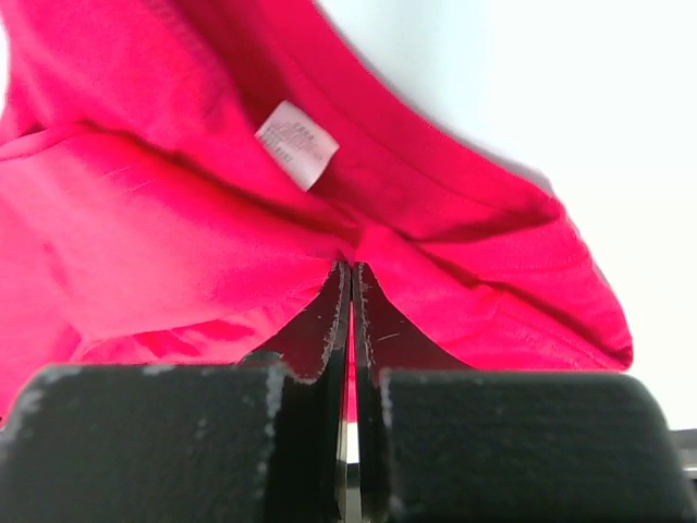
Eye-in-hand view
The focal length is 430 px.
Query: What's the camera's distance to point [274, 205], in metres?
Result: 0.176
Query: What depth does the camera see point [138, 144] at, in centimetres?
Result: 17.5
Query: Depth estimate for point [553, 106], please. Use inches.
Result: 5.2
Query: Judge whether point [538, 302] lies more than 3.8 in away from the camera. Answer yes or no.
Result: yes
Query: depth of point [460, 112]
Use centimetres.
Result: 14.2
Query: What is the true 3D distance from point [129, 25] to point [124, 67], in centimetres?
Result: 1.5
